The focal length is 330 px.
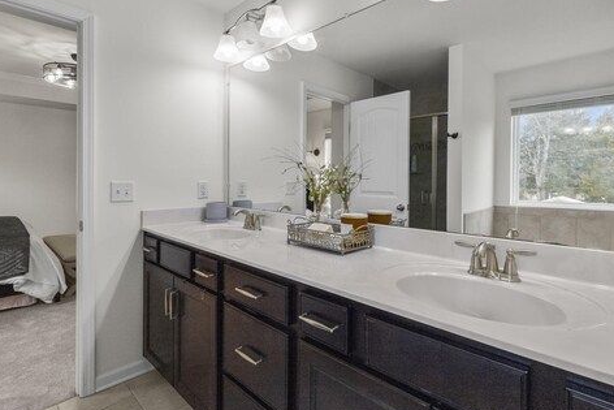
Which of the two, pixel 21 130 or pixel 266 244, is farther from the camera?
pixel 21 130

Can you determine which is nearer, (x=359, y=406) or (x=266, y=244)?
(x=359, y=406)

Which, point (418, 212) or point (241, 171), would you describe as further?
point (241, 171)

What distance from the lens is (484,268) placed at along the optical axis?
1.07 metres

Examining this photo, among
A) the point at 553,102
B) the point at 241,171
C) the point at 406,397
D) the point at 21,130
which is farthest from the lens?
the point at 21,130

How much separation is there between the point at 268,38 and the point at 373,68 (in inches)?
33.7

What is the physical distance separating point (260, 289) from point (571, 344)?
35.2 inches

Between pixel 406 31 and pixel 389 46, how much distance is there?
0.10 metres

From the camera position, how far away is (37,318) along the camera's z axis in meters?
2.97

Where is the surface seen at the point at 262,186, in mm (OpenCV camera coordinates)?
(-287, -129, 2220)

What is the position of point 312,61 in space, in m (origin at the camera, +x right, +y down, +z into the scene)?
(0.04, -0.81, 1.83)

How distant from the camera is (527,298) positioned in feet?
3.05

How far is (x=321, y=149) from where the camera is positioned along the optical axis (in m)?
1.80

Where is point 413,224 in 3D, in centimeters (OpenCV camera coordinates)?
(46, 8, 141)

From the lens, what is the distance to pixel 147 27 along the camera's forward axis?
2.03 m

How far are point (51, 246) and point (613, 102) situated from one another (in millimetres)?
4753

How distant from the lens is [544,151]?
1.05 metres

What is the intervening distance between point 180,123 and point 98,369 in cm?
150

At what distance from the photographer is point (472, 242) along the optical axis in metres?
1.20

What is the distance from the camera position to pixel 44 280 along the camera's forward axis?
3.18m

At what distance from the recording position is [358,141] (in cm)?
161

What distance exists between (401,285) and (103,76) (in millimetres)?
1916

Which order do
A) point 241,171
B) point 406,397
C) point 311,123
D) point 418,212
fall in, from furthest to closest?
point 241,171, point 311,123, point 418,212, point 406,397
